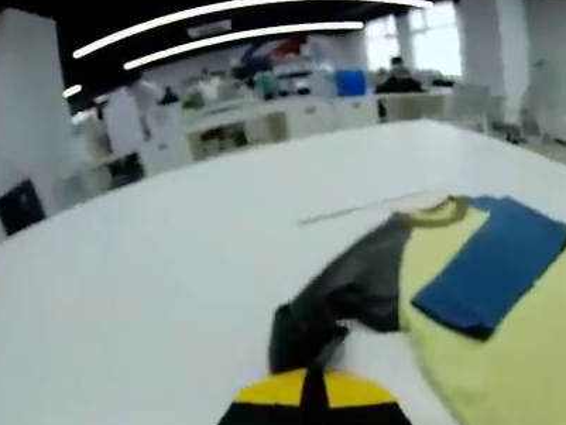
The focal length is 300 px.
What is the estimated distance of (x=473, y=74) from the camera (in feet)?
11.893

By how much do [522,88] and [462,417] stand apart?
4668mm

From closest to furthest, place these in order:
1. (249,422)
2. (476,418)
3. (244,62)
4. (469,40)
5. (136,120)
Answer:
1. (249,422)
2. (476,418)
3. (136,120)
4. (469,40)
5. (244,62)

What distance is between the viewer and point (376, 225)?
1.396ft

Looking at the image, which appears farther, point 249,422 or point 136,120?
point 136,120

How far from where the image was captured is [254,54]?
5.681 m

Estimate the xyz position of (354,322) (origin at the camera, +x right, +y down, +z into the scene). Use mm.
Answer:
(68, 105, 268)

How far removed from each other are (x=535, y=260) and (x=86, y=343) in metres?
0.575

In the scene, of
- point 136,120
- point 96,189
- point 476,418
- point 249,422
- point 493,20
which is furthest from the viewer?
point 493,20

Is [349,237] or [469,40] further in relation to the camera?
[469,40]

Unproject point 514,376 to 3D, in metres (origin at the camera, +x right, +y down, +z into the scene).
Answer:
(0.188, 0.130, 0.163)

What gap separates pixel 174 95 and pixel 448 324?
630.9 cm

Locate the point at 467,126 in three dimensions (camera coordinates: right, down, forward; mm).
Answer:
(1582, -801, 2193)

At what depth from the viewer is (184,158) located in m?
2.150

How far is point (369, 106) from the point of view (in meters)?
2.370

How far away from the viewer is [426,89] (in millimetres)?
2650

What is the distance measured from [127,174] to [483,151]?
3052 mm

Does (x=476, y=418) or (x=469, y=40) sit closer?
(x=476, y=418)

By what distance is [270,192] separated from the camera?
0.618 m

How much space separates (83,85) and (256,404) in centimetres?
676.3

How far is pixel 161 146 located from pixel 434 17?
17.049 ft

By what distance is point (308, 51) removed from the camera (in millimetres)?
5686

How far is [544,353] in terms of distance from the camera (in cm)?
16.7
